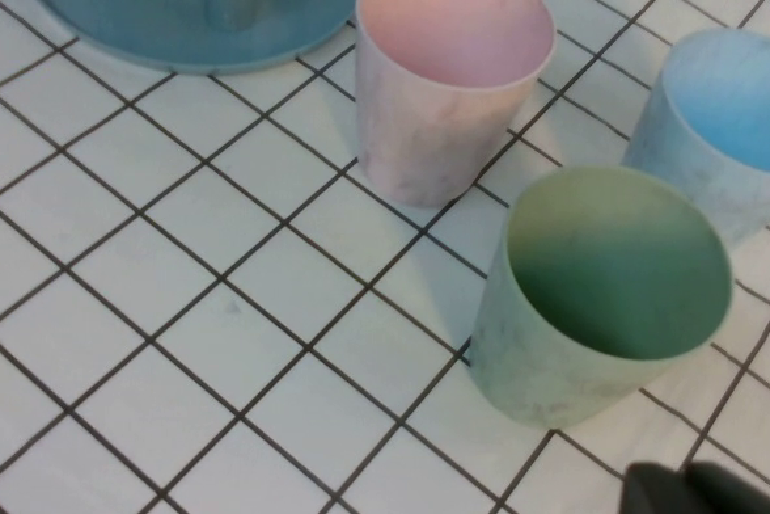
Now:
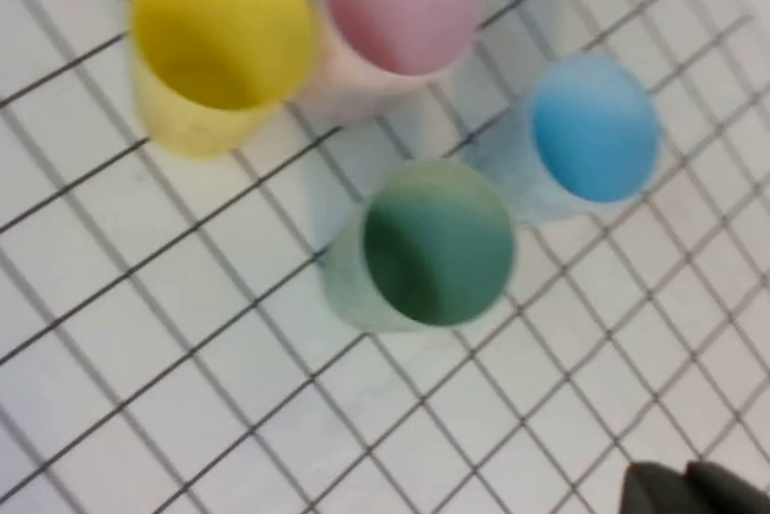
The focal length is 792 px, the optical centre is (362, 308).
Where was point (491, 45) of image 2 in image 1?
[587, 97]
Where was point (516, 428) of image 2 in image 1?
out of view
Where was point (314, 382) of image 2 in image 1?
[505, 507]
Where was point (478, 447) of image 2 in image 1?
out of view
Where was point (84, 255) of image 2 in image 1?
[187, 408]
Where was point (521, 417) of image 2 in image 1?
out of view
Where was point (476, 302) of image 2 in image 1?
[690, 326]
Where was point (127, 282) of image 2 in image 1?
[243, 429]
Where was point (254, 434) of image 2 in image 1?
out of view
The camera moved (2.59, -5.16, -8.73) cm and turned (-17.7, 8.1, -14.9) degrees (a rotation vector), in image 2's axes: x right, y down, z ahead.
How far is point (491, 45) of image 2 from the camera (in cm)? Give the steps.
In image 1: (587, 97)
Lens distortion: small
With the camera's turn undone = (587, 97) rotated by (17.7, -8.1, 14.9) degrees = (575, -121)
Parallax in y = -121 − 45 = -166 px
Pixels from centre = -121 − 308 = -429 px
Depth = (focal length × move down − pixels from centre × move ahead) / parallax = (792 × (-5.16) − (-429) × (-8.73)) / (-166) = (-4086.72 − 3745.17) / (-166) = -7831.89 / (-166) = 47.2 cm
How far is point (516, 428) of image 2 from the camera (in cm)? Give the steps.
In image 1: out of view, so can't triangulate
Depth ≈ 44.1 cm
